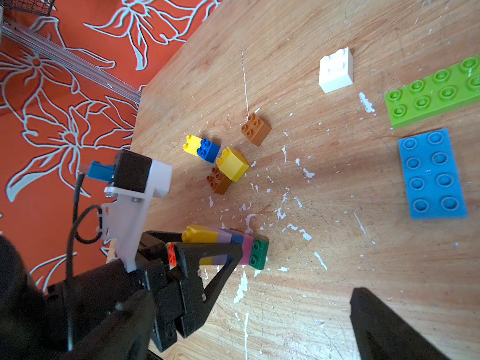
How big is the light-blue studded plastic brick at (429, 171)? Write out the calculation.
Real size ≈ 6.4 cm
Edges: (422, 133), (439, 217)
Size in the image = √((439 - 422)² + (217 - 133)²) = 86 px
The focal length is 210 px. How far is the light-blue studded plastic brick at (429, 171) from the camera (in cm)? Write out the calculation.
Distance from the camera = focal length · real size / size in the image = 210 · 6.4 / 86 = 15.6 cm
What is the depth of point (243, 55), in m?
0.39
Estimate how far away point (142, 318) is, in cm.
8.9
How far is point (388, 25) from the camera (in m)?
0.22
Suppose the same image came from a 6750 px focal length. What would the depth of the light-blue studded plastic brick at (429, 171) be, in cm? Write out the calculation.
Distance from the camera = focal length · real size / size in the image = 6750 · 6.4 / 86 = 502.3 cm
